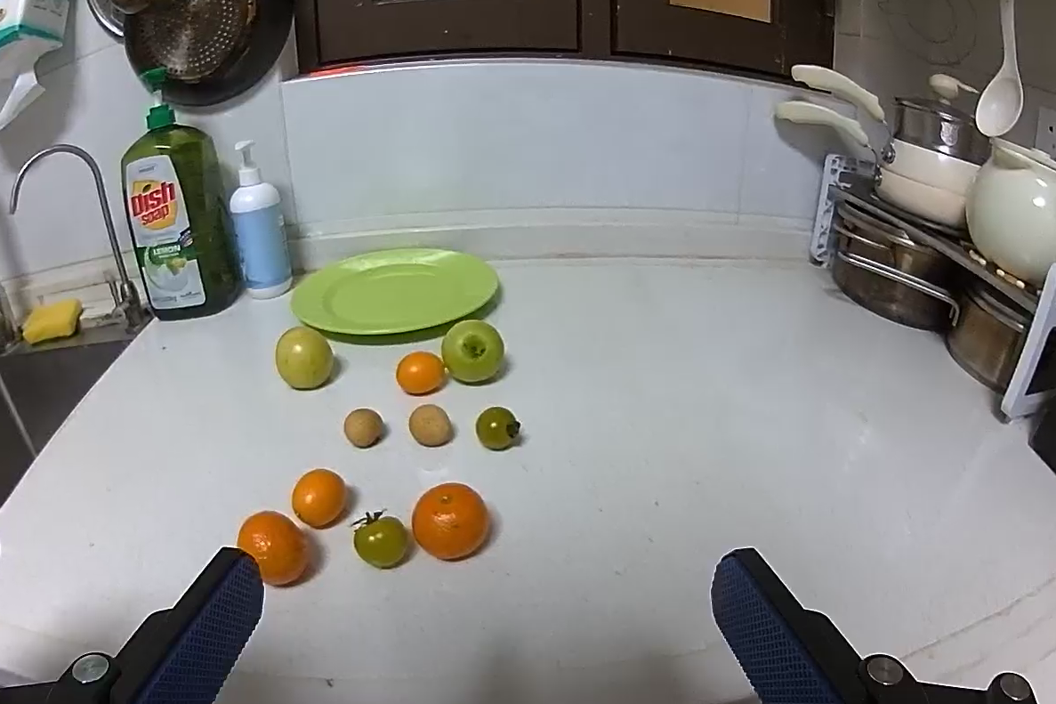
Q: Ignoring left and right, is the big orange at (449, 521) up or down from the green plate at (396, 293) in the picture?
A: down
Q: Would the green apple at (473, 351) turn out narrow enough for fingers spreading to 1.1 inches?
A: no
Q: Taking the big orange at (449, 521) as the fixed target, in which direction, right or left, must the white pump bottle at (260, 239) travel within the frame?
A: right
Q: To place the yellow-green apple at (304, 357) at the soap bottle at (180, 226), would a person move it down or up in the picture?
A: up
Q: Should the soap bottle at (180, 226) be slid right or left to be centred horizontally, assuming the camera doesn't move?
A: right
